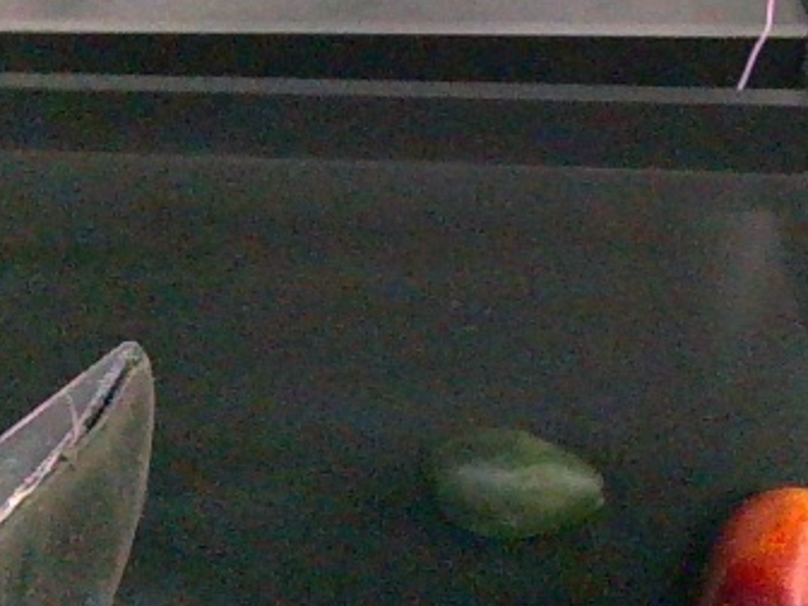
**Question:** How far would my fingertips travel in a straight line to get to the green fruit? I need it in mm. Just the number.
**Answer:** 441

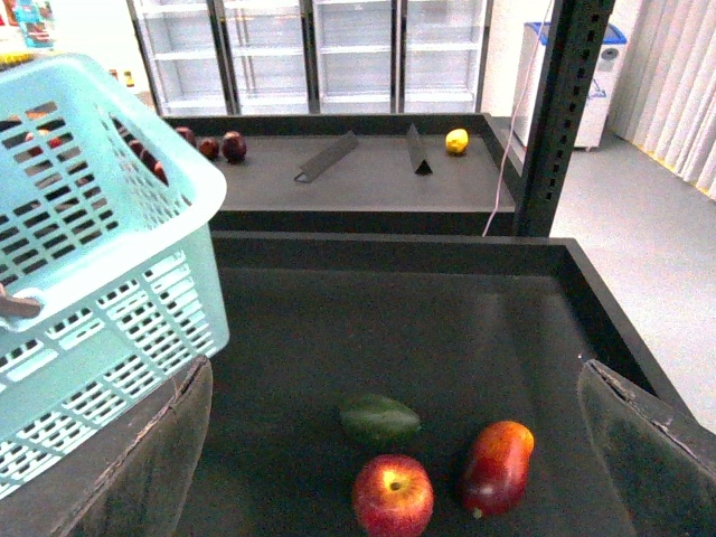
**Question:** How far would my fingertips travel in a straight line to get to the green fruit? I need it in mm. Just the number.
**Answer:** 442

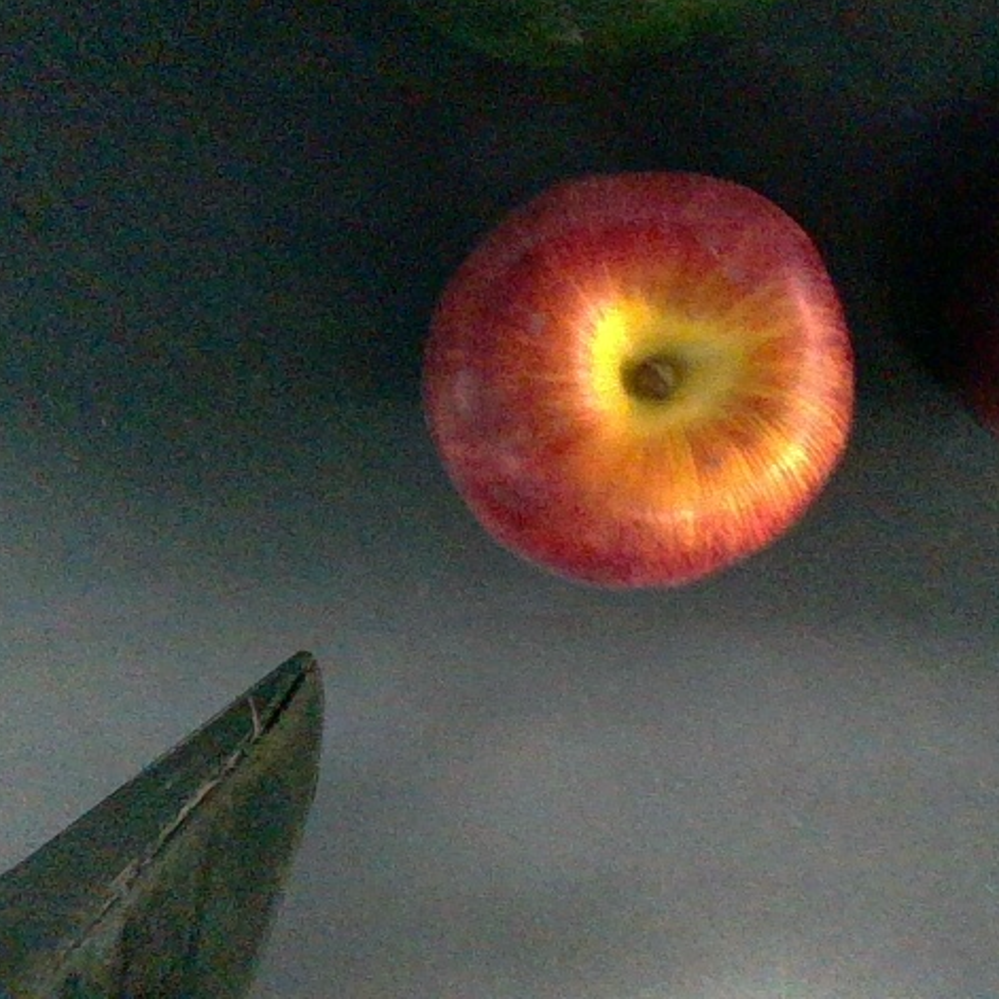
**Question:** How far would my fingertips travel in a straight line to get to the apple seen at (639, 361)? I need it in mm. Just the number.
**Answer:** 57

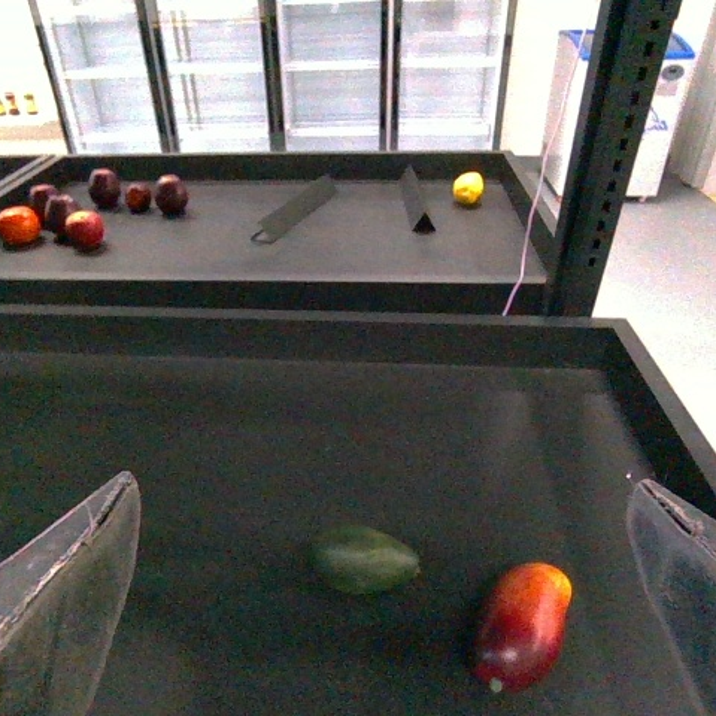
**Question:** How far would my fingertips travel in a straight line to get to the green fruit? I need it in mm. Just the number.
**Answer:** 442

